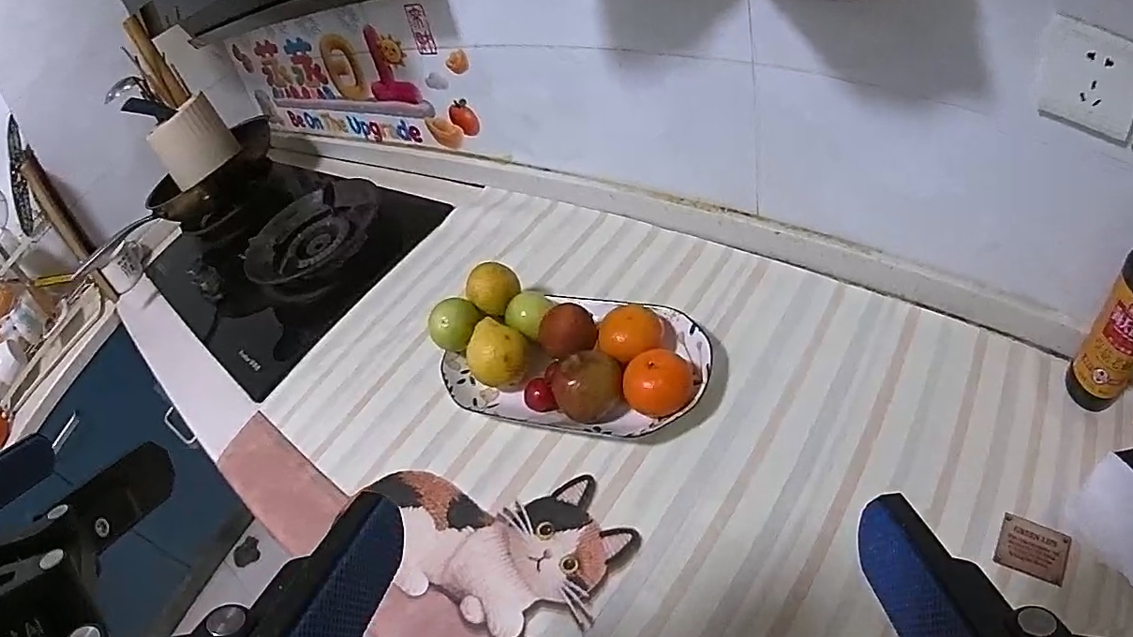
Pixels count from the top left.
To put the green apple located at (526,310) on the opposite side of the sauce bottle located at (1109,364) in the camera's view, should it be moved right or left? right
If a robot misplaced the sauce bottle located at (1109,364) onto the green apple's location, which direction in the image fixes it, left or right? right
